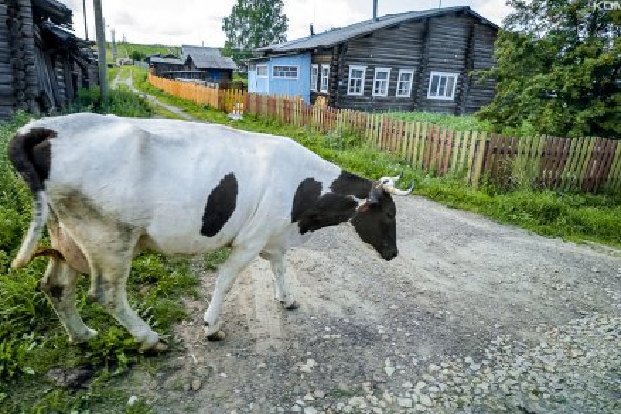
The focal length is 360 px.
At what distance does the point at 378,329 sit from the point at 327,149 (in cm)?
759

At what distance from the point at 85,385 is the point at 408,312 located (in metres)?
2.92

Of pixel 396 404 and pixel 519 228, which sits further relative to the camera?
pixel 519 228

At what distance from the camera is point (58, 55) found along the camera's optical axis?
13.7 m

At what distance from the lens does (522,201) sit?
6895mm

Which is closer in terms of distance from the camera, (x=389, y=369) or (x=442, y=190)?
(x=389, y=369)

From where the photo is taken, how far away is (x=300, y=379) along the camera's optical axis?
9.69 feet

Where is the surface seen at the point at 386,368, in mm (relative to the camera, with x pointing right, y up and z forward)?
(632, -1330, 3149)

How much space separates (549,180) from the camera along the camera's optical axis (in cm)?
777

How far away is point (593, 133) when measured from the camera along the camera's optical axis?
846 centimetres

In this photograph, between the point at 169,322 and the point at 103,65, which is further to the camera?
the point at 103,65

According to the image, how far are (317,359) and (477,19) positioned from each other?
73.7ft

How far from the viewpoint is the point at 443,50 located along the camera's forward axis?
19997mm

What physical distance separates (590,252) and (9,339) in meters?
7.16

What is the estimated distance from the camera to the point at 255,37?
4388 cm

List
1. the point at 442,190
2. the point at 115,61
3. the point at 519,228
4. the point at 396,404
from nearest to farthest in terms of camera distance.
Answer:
the point at 396,404, the point at 519,228, the point at 442,190, the point at 115,61

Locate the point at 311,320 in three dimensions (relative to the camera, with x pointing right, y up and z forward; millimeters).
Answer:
(9, -1103, 3670)

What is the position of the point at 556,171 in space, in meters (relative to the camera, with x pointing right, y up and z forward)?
(5.15, 0.77, 7.73)

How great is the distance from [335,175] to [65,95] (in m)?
15.3

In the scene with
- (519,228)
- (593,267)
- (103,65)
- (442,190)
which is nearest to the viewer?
(593,267)

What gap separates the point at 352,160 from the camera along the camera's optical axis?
8.92 m

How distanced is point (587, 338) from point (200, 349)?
3.72m

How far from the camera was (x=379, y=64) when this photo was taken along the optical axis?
18.9 meters
